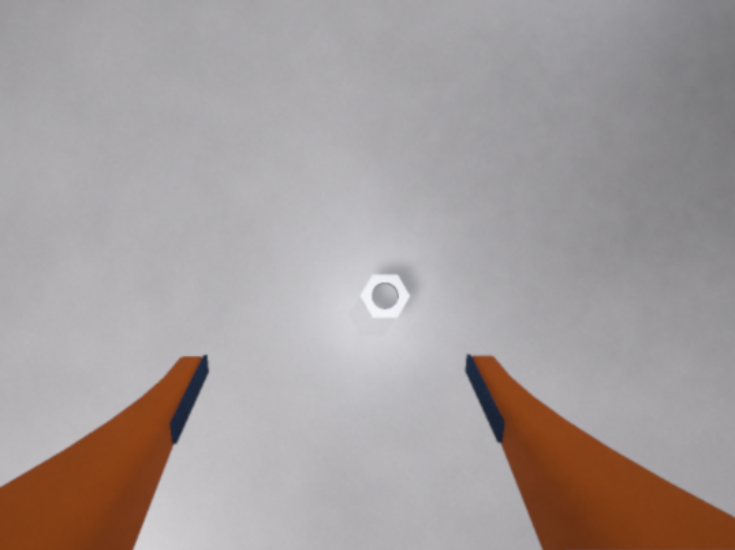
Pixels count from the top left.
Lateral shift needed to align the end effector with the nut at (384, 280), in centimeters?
Right 1.8 centimeters

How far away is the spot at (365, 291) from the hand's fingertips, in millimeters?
Roughly 102 millimeters

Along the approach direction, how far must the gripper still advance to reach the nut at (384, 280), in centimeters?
Roughly 10.2 centimeters

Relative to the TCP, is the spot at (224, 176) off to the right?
Nope

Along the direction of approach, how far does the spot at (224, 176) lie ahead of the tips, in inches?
Roughly 5.0 inches

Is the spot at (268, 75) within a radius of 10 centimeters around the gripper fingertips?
Nope

